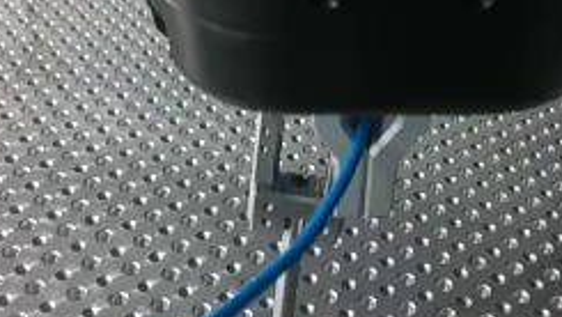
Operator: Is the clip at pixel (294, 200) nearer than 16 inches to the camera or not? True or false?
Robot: true
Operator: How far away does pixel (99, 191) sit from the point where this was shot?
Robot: 15.6 inches
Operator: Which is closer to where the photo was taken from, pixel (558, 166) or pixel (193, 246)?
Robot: pixel (193, 246)
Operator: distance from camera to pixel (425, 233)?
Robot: 15.4 inches
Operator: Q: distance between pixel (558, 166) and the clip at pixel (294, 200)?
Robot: 11.6 inches
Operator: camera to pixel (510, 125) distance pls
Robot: 19.2 inches
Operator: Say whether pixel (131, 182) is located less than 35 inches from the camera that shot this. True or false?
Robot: true
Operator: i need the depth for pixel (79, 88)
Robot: 18.7 inches
